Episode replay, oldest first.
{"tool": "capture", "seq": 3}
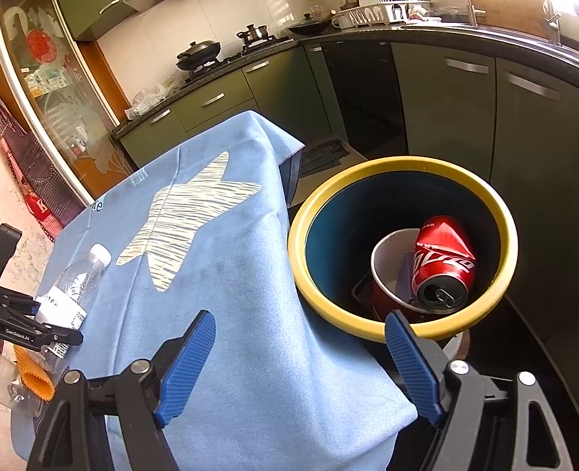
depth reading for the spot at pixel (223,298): 184 mm.
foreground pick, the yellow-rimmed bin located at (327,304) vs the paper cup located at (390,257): The yellow-rimmed bin.
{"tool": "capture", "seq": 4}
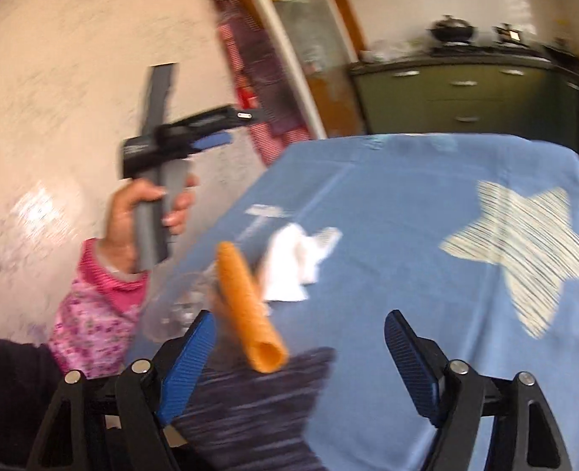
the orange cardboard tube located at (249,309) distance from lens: 205 mm.
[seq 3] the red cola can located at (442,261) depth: 220 mm.
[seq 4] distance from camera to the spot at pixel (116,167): 717 mm.
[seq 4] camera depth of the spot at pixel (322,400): 171 mm.
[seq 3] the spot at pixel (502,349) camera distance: 547 mm.
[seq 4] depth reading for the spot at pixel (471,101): 1039 mm.
